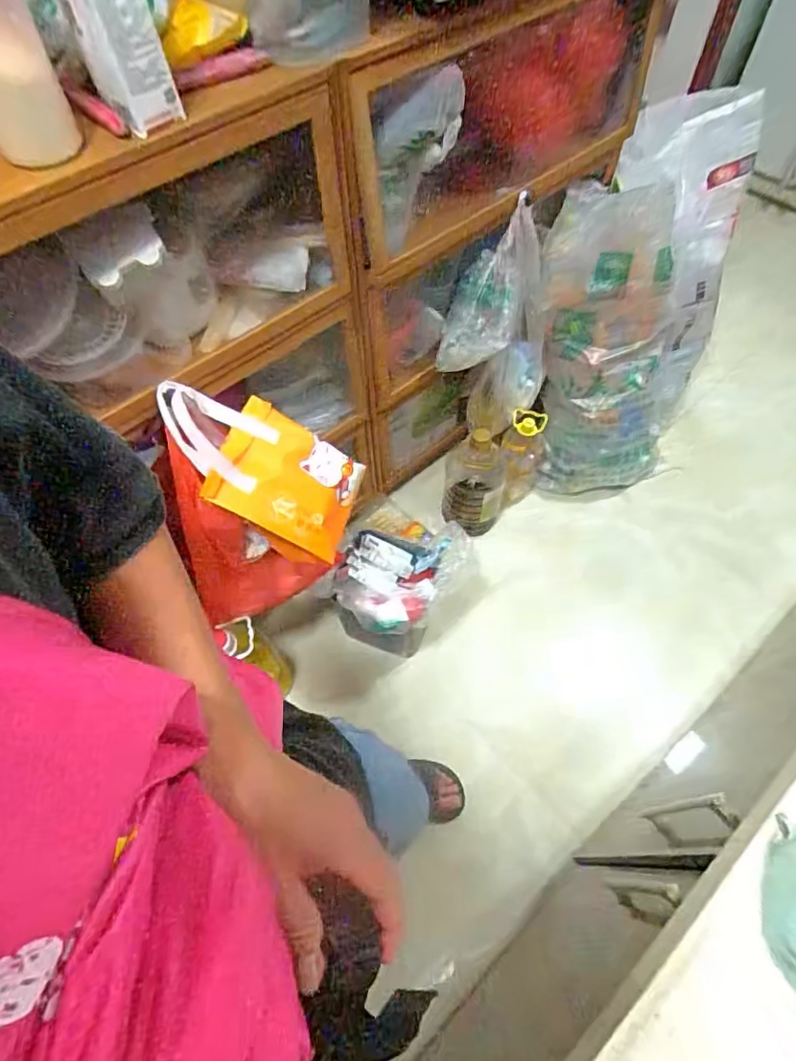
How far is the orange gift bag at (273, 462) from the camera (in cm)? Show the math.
Edges: (156, 398), (348, 522)
Actual size ≈ 38.7 cm
Apparent size = sqrt((348 - 156)^2 + (522 - 398)^2) = 229 px
Focal length ≈ 550 px
Distance = focal length * actual size / apparent size = 550 * 38.7 / 229 = 92.9 cm
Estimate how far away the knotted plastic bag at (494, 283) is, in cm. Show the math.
Edges: (533, 218), (437, 371)
Actual size ≈ 38.6 cm
Apparent size = sqrt((533 - 437)^2 + (371 - 218)^2) = 181 px
Distance = focal length * actual size / apparent size = 550 * 38.6 / 181 = 117.3 cm
